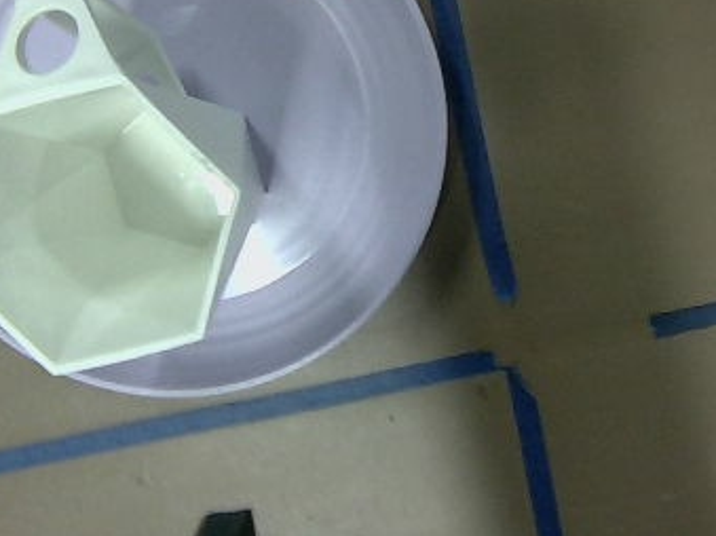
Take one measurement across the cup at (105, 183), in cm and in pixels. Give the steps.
True size ≈ 11.0 cm
Edge pixels: (33, 357), (162, 47)
Size in the image = √((162 - 33)² + (357 - 47)²) = 336 px
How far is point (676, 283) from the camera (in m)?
0.393
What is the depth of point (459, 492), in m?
0.404
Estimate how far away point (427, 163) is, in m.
0.364
